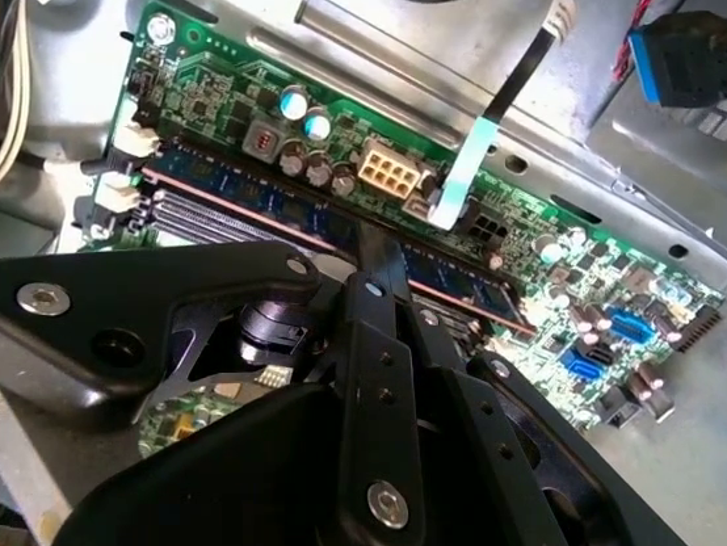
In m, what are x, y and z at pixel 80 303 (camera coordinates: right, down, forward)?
(-0.040, 0.004, 0.071)

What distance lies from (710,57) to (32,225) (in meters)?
0.21

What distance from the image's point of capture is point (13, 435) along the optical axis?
6.2 centimetres

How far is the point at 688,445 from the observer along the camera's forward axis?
0.22 metres

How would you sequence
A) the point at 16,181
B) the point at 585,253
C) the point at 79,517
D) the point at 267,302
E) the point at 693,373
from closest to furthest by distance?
1. the point at 79,517
2. the point at 267,302
3. the point at 16,181
4. the point at 585,253
5. the point at 693,373

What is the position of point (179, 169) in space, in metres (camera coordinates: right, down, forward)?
(-0.053, -0.030, 0.148)

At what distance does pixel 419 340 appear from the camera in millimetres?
113

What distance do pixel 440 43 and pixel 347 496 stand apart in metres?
0.15

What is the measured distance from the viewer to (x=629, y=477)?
0.776 feet

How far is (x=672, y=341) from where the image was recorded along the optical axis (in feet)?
0.74

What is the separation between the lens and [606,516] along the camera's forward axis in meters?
0.09

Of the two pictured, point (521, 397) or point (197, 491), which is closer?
point (197, 491)

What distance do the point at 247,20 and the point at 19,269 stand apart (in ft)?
0.39

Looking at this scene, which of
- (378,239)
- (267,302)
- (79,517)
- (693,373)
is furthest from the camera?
(693,373)

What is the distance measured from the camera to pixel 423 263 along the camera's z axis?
17.8 centimetres

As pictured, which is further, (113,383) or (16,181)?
(16,181)

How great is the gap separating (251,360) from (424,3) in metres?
0.13

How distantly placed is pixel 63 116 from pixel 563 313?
7.94 inches

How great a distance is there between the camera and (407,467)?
0.07m

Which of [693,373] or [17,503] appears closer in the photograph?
[17,503]

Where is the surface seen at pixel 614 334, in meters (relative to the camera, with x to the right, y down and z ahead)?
(0.106, 0.026, 0.222)

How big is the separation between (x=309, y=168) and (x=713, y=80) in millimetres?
109

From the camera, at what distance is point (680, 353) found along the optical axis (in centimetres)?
23.4
